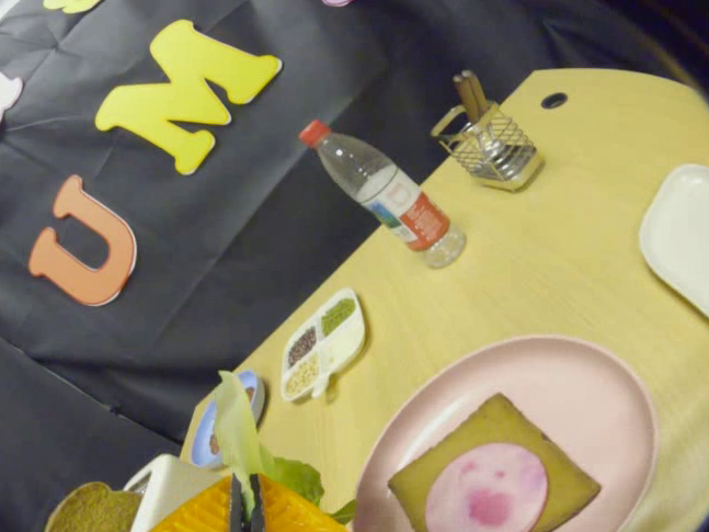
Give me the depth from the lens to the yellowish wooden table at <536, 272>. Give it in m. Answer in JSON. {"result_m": 0.32}
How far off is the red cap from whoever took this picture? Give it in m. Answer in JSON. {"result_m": 0.36}
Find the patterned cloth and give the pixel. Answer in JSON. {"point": null}
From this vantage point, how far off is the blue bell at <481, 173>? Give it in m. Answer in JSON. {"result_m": null}
